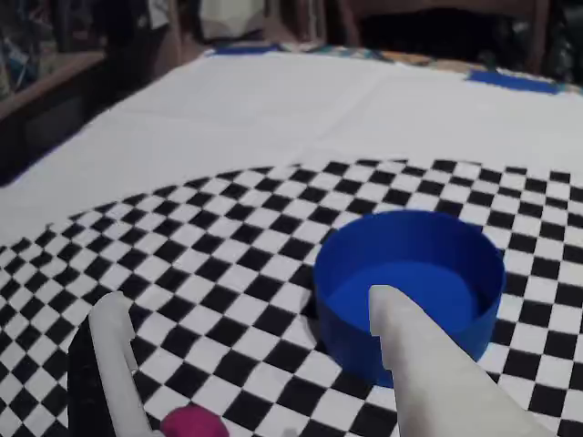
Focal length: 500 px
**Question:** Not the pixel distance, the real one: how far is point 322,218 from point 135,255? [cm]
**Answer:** 13.9 centimeters or so.

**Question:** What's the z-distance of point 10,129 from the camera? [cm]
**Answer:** Looks like 97.4 centimeters.

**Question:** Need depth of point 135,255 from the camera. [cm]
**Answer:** I'd estimate 33.6 centimeters.

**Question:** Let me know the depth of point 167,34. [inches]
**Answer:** 45.5 inches.

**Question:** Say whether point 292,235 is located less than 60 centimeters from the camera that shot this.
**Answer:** Yes

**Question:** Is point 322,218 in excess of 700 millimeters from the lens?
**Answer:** No

